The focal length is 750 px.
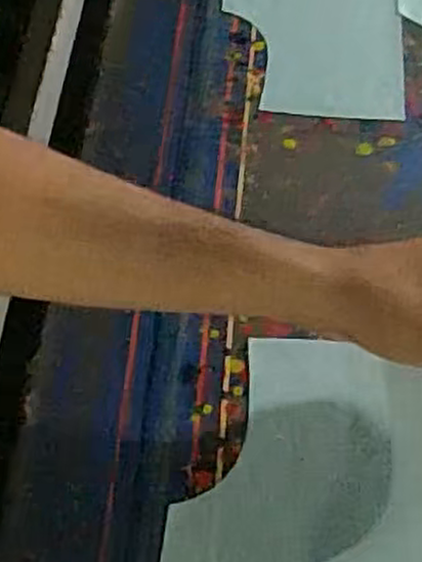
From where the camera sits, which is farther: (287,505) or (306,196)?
(306,196)

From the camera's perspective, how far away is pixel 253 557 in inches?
16.97

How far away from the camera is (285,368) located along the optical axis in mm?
483

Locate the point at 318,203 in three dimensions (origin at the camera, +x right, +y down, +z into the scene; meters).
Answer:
(0.079, -0.058, 0.553)

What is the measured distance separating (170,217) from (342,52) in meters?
0.457

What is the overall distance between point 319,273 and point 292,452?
129 millimetres

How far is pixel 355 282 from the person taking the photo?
37.9 centimetres

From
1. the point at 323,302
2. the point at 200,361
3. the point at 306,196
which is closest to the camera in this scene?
the point at 323,302

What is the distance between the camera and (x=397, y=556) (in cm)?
41.6

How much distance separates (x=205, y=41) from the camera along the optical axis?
64.1cm

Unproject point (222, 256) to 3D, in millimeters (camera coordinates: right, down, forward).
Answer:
(6, -13, 389)

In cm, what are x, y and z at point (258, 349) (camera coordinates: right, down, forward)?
(3.1, 4.4, 48.8)

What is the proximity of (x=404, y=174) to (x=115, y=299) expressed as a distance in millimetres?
262

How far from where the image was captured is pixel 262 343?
49.0 centimetres

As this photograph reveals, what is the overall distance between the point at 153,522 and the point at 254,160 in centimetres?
27.0

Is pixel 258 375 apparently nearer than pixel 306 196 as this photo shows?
Yes

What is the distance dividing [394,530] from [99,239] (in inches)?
8.93

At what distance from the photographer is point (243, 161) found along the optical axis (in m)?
0.566

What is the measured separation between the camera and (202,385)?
1.570 ft

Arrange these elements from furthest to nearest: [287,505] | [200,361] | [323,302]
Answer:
[200,361] → [287,505] → [323,302]

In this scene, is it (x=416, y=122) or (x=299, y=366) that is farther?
(x=416, y=122)

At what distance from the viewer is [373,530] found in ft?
1.390

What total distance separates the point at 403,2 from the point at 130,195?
375 millimetres
